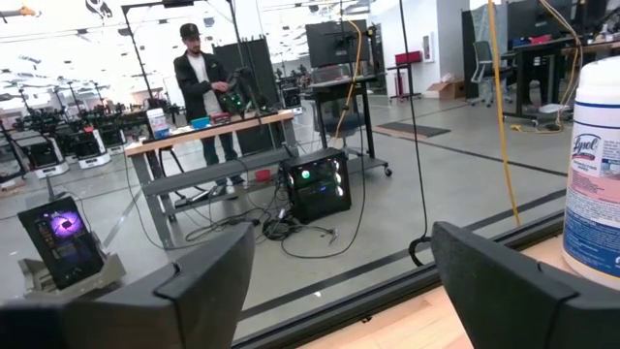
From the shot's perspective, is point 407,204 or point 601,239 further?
point 407,204

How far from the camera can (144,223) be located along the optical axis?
99.53 inches

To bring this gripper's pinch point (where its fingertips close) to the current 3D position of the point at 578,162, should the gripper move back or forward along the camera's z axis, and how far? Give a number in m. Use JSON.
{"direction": "forward", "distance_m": 0.050}

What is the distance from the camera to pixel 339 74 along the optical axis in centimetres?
242.0

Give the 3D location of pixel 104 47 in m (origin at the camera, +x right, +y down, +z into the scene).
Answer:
(-2.498, -1.567, 3.716)

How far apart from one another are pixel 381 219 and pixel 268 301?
0.892m

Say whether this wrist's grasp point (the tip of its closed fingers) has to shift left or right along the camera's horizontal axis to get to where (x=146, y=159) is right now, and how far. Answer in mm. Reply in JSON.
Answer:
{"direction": "left", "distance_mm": 938}

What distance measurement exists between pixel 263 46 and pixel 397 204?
1504 millimetres

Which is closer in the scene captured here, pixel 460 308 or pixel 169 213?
pixel 460 308

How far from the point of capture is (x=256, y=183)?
9.214 ft

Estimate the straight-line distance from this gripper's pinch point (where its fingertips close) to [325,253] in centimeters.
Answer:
170.9

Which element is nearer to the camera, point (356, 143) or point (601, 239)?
point (601, 239)

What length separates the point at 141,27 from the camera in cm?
348.0

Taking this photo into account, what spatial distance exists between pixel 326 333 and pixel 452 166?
2.541m

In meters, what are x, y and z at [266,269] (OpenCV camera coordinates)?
(-0.253, 0.508, 1.730)

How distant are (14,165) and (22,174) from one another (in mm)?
174

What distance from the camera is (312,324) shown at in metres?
0.323

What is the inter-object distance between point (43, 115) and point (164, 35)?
6.180ft

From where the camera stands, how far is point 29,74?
144.04 inches

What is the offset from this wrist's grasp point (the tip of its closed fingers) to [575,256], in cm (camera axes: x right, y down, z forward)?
(13.6, 2.5, 6.3)

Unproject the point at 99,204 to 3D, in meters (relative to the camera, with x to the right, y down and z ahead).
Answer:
(-2.129, 0.261, 3.101)

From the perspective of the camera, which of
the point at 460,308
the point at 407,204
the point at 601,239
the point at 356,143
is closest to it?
the point at 460,308

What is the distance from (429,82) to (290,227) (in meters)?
3.743

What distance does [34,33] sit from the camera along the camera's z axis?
3.545 meters

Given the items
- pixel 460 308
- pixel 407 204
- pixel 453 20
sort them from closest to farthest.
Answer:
pixel 460 308, pixel 407 204, pixel 453 20

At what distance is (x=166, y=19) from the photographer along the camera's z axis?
137.45 inches

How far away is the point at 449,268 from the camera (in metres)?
0.094
